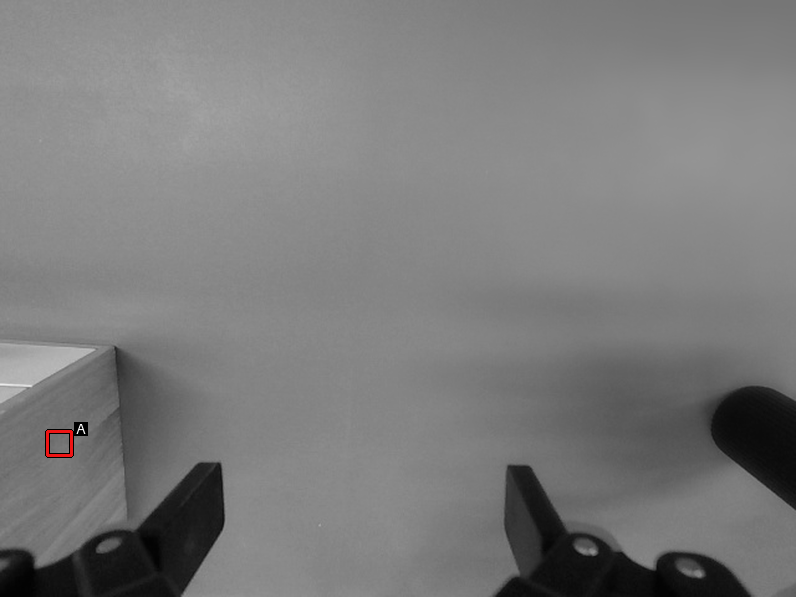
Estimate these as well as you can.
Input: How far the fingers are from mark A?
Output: 43 cm.
